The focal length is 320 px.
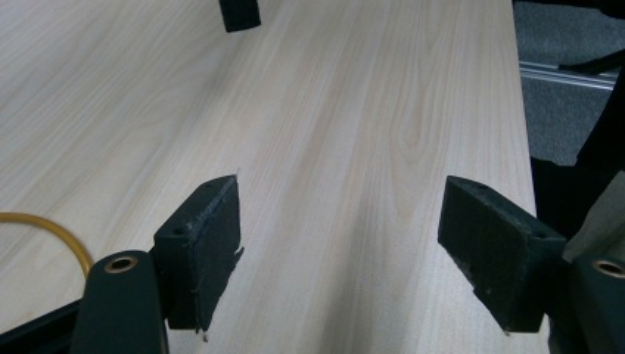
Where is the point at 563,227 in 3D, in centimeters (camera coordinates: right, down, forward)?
(21.4, 4.3, 27.1)

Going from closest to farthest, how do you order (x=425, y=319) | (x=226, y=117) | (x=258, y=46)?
(x=425, y=319)
(x=226, y=117)
(x=258, y=46)

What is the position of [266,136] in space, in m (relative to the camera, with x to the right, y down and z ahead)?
(-0.031, -0.027, 0.211)

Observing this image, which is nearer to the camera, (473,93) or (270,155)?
(270,155)

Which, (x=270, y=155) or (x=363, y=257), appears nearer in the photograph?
(x=363, y=257)

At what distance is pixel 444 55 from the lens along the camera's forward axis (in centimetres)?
25.1

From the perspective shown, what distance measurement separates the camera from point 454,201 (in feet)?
0.309

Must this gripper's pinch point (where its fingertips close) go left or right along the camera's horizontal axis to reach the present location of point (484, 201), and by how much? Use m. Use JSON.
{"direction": "right", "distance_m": 0.035}

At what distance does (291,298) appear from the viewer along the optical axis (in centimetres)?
15.3

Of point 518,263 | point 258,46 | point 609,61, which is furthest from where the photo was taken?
point 609,61

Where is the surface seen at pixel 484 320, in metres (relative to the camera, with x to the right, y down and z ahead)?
(0.078, 0.065, 0.145)

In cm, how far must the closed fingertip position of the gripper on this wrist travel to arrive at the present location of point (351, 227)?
6.4

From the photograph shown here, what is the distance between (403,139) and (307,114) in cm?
6.6

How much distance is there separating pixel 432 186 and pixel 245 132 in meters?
0.123

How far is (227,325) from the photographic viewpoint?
14.8 cm

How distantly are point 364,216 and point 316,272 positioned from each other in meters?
0.041

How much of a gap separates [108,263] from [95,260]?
4.98 inches

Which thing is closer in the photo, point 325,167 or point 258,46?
point 325,167

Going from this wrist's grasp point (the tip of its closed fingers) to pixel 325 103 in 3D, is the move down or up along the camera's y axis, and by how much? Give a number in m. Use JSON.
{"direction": "up", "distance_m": 0.059}

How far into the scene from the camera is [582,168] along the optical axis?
0.313 meters

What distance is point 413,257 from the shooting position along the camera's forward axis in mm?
163

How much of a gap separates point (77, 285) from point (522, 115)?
0.282m

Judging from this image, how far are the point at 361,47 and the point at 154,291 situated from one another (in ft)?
0.810

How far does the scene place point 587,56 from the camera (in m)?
1.244

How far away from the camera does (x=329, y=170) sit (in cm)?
19.4

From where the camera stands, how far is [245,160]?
200 millimetres

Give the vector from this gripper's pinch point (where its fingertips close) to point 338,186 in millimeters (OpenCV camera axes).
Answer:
(5, -2, 74)
